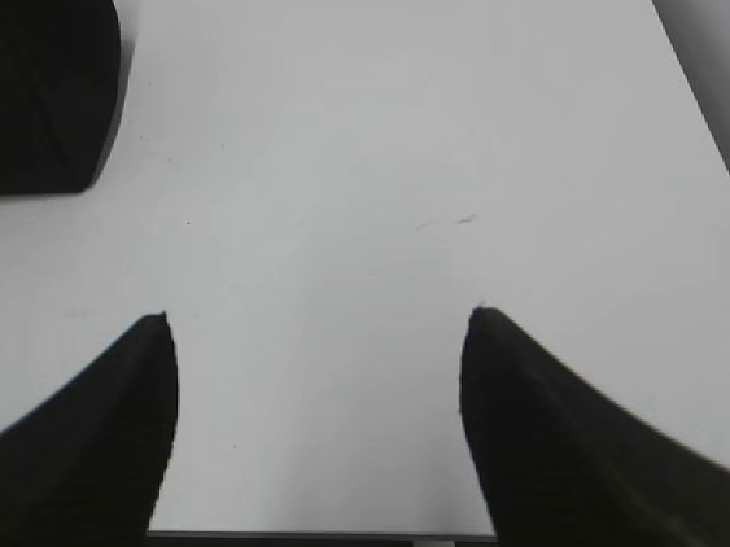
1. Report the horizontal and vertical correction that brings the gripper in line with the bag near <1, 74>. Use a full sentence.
To aim the arm at the bag near <1, 74>, jog it 14.9cm to the left and 1.5cm up.
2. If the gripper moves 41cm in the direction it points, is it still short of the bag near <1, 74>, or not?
no
